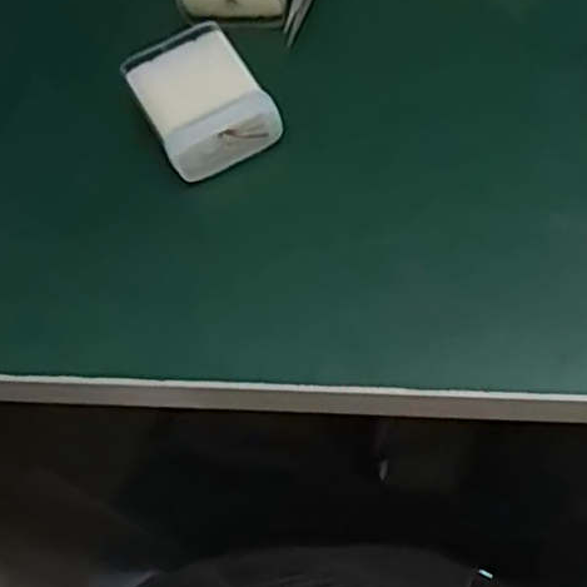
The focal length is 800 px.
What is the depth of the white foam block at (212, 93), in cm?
29.3
